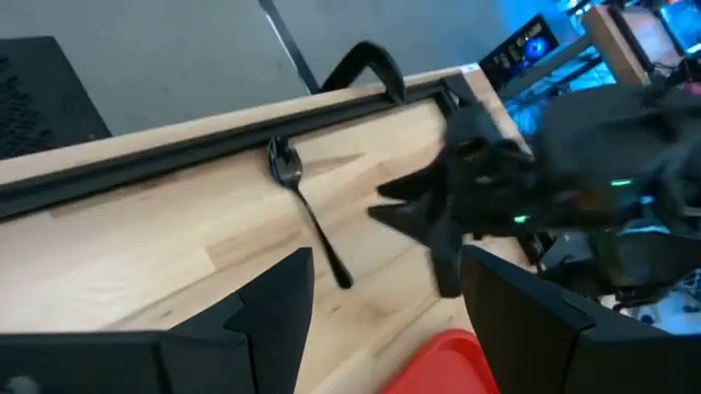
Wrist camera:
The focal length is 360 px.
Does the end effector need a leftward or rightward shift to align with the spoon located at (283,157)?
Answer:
Left.
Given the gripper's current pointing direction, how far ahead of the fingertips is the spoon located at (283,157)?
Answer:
26.0 centimeters.
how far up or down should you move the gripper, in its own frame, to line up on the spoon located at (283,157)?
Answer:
2.6 centimeters down.
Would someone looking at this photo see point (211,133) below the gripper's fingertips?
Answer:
No.
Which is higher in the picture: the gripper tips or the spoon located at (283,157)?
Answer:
The spoon located at (283,157).
